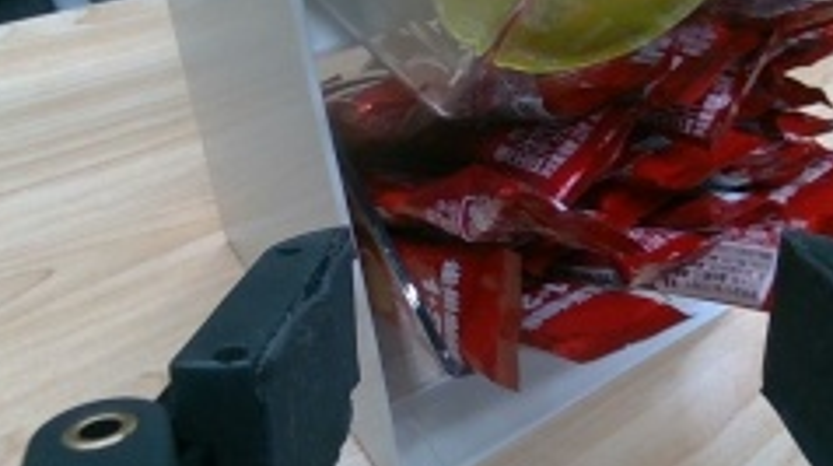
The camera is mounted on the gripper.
The length of the red packet at <586, 320> is about 1.2 inches.
The scene depth at the red packet at <586, 320> is 5.7 inches.
